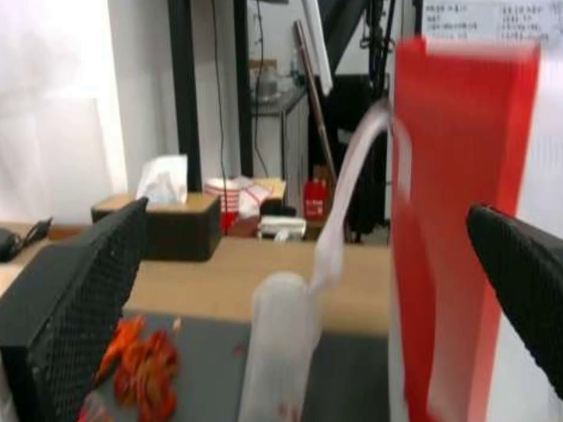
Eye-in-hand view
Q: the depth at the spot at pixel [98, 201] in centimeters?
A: 79.0 cm.
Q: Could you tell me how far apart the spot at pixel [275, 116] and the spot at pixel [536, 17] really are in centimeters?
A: 159.3 cm.
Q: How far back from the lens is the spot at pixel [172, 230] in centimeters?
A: 70.5 cm.
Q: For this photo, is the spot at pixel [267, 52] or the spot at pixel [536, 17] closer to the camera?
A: The spot at pixel [536, 17].
